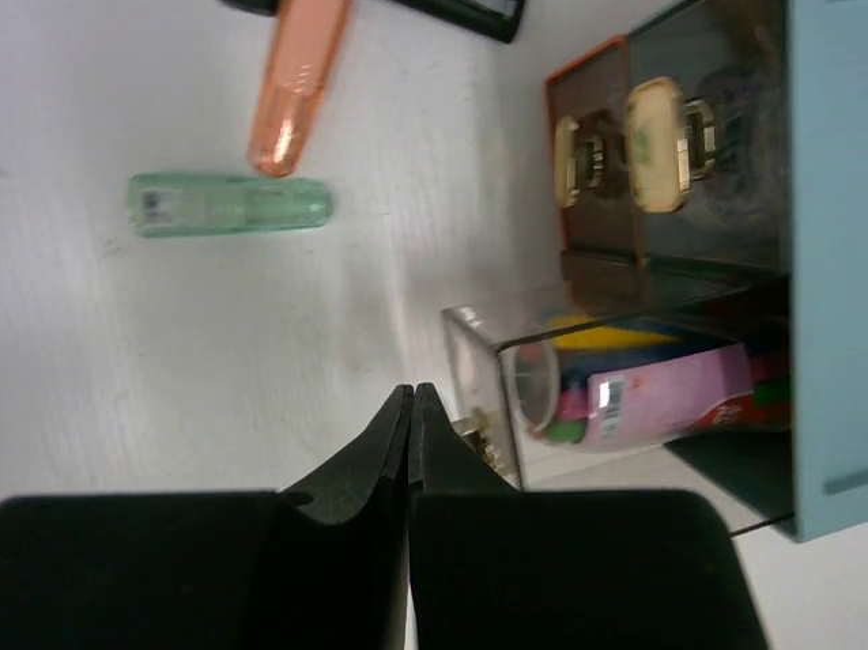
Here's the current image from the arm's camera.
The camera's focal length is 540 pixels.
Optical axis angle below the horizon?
73 deg
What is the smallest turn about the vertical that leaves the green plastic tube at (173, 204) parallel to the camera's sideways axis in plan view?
2 deg
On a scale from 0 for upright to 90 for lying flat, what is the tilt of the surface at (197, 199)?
82 deg
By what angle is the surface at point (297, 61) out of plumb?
88 deg
